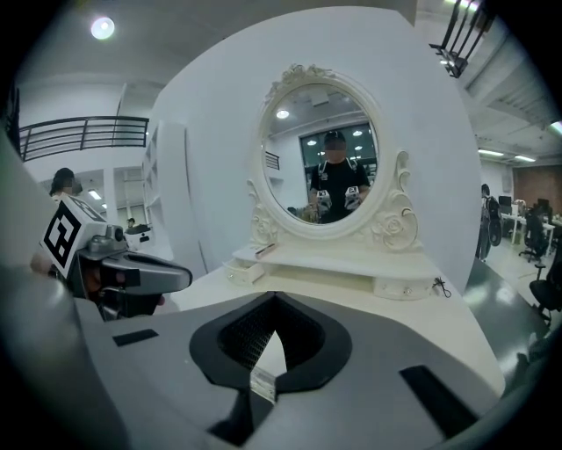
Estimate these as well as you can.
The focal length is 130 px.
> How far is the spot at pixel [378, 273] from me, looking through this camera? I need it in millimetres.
The camera is 290 millimetres from the spot at pixel [378, 273].
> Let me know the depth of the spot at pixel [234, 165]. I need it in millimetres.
Around 671 millimetres.
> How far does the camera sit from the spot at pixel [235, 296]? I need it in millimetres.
I'd estimate 423 millimetres.
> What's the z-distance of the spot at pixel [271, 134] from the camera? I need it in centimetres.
51.3 centimetres from the camera.
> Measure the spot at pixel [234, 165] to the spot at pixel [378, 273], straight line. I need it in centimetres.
I'd say 78.6 centimetres.
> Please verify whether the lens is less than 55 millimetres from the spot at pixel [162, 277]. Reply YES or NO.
NO
